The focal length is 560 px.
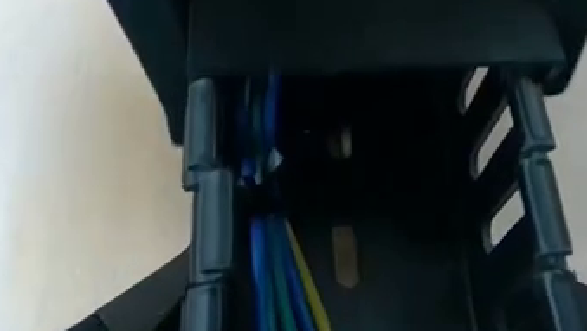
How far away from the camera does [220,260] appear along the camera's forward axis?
70 millimetres

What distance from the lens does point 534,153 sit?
0.075 m

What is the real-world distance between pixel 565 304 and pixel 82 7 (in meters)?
0.117

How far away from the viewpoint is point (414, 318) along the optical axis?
9.9 cm

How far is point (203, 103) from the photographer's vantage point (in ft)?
0.246

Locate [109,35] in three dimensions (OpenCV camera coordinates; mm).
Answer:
(-41, -29, 127)

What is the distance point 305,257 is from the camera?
0.104m

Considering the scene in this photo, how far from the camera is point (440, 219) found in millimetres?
106

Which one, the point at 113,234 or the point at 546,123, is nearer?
the point at 546,123

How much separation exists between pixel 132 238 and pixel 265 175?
3.4 cm

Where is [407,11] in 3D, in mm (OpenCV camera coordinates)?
(16, -21, 78)

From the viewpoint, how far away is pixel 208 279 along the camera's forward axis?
6.9 centimetres

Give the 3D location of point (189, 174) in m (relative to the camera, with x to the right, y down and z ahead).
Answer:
(-0.014, 0.001, 0.074)

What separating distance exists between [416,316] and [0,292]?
7.7cm

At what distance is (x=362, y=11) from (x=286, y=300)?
0.045m

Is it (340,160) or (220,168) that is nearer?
(220,168)

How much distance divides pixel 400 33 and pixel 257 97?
2.5cm

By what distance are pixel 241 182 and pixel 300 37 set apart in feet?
0.079

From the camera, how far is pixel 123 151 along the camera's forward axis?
0.115 m

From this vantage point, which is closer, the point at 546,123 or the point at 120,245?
the point at 546,123

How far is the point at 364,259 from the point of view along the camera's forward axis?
0.103m
